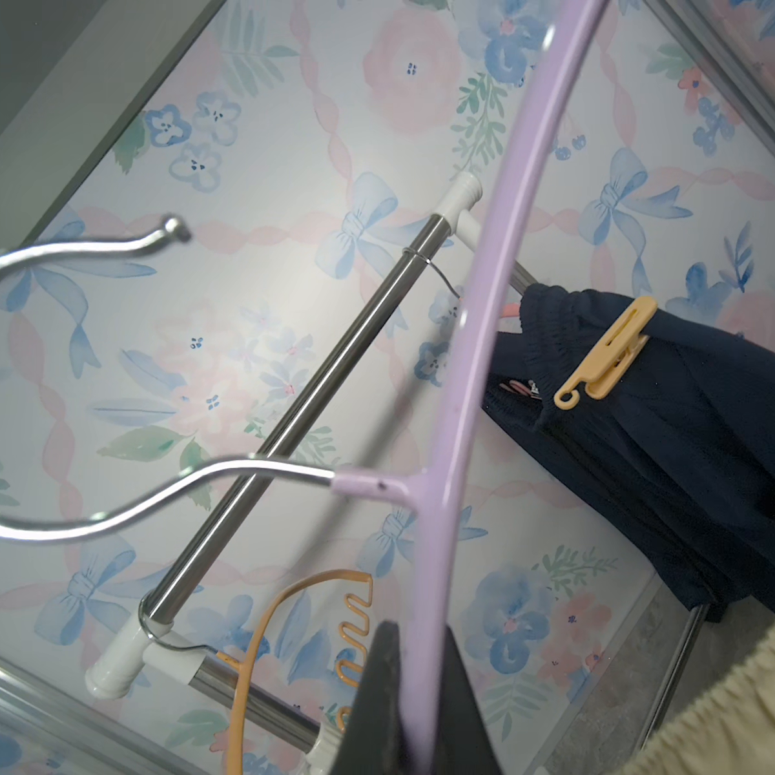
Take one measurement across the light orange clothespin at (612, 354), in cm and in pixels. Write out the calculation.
Real size ~ 7.5 cm
Endpoints: (569, 409), (656, 301)
Size in the image = sqrt((656 - 569)**2 + (409 - 301)**2) = 139 px
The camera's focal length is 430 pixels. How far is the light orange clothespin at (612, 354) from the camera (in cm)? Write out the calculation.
Distance from the camera = focal length * real size / size in the image = 430 * 7.5 / 139 = 23.2 cm
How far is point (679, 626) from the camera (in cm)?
58.3
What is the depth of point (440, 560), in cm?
6.3
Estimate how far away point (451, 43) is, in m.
0.593
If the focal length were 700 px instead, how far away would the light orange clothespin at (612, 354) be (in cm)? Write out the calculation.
Distance from the camera = focal length * real size / size in the image = 700 * 7.5 / 139 = 37.8 cm
